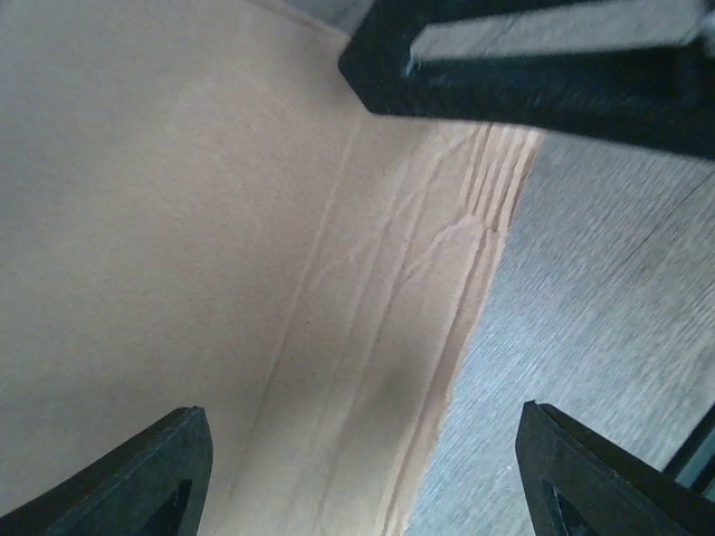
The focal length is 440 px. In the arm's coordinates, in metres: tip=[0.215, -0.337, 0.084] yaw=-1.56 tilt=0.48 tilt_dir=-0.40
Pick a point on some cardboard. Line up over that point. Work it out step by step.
Cardboard: at (229, 242)
Going straight down, the gripper lands at: (347, 400)
Gap right in the picture ~ -0.031 m
Gap up in the picture ~ 0.042 m
Picture right, in the arm's axes = (cos(yaw), sin(yaw)) = (cos(-1.56), sin(-1.56)) = (0.011, -1.000)
Picture up, in the arm's axes = (-sin(yaw), cos(yaw)) = (1.000, 0.011)
Move = gap right * picture right + gap up * picture up = -0.031 * (0.011, -1.000) + 0.042 * (1.000, 0.011) = (0.042, 0.031) m
Goal = tip + move = (0.215, -0.337) + (0.042, 0.031) = (0.257, -0.306) m
Distance to move = sqrt(0.042**2 + 0.031**2) = 0.052 m
Already lined up (within 0.02 m)? 0.052 >= 0.02, so no
